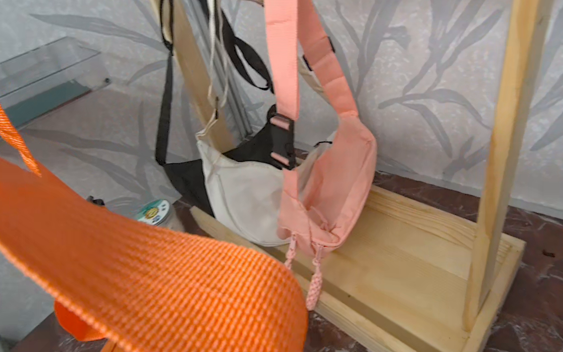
The distance from the black bag at pixel (188, 178) to the cream bag at pixel (239, 193) is 15.5 cm.
The distance between the camera and the cream bag at pixel (239, 193) comes out to 59.8 cm.
Between the spot at pixel (465, 97) and the black bag at pixel (188, 178), the greater distance from the camera belongs to the black bag at pixel (188, 178).
From the camera's viewpoint, the farther of the spot at pixel (452, 291) and the pink bag at pixel (335, 169) is the pink bag at pixel (335, 169).
Checking the spot at pixel (456, 257) against the spot at pixel (464, 159), the one with less depth is the spot at pixel (456, 257).
